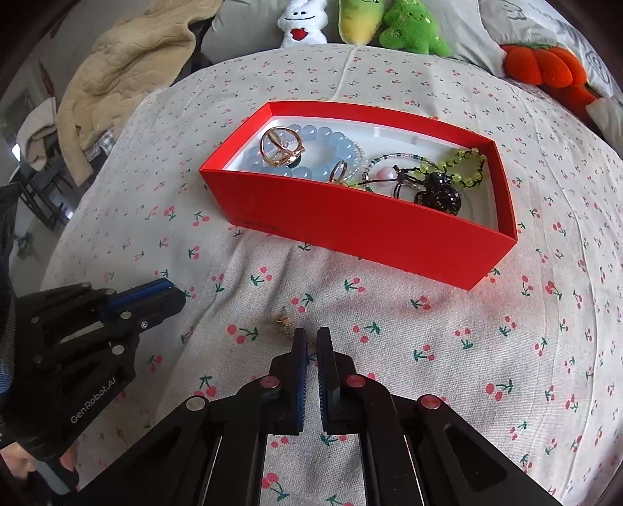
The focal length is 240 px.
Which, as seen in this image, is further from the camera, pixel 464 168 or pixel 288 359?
pixel 464 168

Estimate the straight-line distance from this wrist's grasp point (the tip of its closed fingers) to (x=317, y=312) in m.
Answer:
0.015

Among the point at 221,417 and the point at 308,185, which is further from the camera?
the point at 308,185

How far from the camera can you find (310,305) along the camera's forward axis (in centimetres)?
13.5

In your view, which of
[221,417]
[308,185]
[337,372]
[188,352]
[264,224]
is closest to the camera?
[221,417]

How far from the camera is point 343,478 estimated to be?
0.279 feet

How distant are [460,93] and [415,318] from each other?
1.039ft

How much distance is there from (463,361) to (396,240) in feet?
0.245

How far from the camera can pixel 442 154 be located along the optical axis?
12.9 cm

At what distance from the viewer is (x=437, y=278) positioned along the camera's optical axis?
0.127m

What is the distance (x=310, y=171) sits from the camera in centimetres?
12.5

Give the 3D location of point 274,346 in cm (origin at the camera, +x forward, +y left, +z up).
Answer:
(12.7, 2.1, -4.0)

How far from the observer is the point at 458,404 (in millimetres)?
94

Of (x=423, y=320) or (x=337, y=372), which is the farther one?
(x=423, y=320)

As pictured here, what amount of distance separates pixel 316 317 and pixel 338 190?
6.8 centimetres

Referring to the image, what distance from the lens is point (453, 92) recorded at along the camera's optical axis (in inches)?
8.15

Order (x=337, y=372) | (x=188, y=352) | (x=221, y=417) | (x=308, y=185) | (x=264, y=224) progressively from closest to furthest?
1. (x=221, y=417)
2. (x=337, y=372)
3. (x=308, y=185)
4. (x=188, y=352)
5. (x=264, y=224)

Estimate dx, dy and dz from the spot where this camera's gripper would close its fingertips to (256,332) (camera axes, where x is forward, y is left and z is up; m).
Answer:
(0.003, 0.033, 0.003)

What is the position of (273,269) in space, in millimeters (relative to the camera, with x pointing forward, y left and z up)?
(149, 25, 3)

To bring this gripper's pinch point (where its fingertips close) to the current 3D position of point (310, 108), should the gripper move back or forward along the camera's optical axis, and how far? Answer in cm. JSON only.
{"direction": "forward", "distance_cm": 2.1}

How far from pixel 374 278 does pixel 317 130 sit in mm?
108

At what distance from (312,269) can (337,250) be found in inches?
0.77

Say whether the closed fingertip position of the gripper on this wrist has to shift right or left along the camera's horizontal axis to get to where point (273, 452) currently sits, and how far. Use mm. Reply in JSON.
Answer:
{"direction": "left", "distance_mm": 21}

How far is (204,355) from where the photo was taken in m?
0.126

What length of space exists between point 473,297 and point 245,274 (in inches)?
5.59

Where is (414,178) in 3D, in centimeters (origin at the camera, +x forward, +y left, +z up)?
(12.2, -5.9, 5.5)

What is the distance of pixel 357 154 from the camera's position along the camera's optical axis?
13.6 cm
